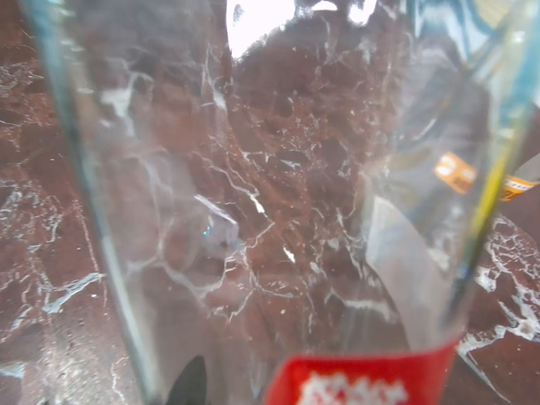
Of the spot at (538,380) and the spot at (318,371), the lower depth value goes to the spot at (318,371).
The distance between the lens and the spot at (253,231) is 0.258 m.
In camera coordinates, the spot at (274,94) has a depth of 0.335 m.
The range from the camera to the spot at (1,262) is 0.235 m.
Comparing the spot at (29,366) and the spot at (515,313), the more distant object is the spot at (515,313).
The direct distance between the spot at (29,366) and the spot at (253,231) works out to 0.185 m.
